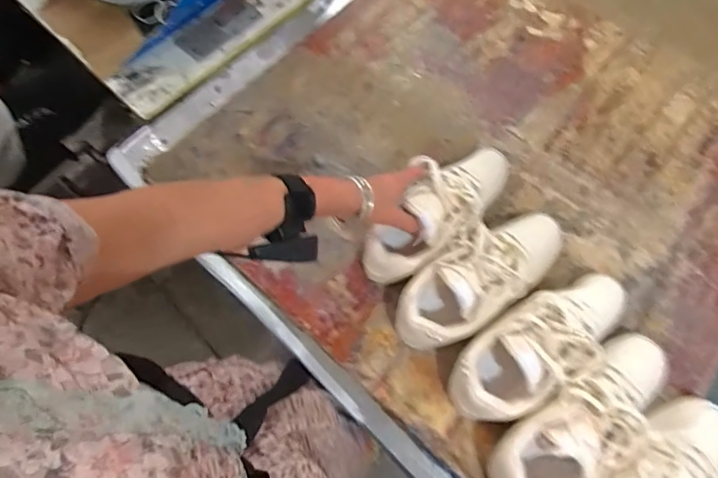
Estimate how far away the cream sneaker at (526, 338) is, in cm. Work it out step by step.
Edges: (462, 415), (607, 275)
True size across the view ≈ 24.8 cm
Apparent size = √((607 - 462)² + (415 - 275)²) = 202 px
Focal length ≈ 480 px
Depth = focal length × true size / apparent size = 480 × 24.8 / 202 = 58.9 cm
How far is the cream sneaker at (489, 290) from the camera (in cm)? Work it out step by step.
Edges: (398, 335), (560, 227)
True size across the view ≈ 25.6 cm
Apparent size = √((560 - 398)² + (335 - 227)²) = 195 px
Depth = focal length × true size / apparent size = 480 × 25.6 / 195 = 63.0 cm
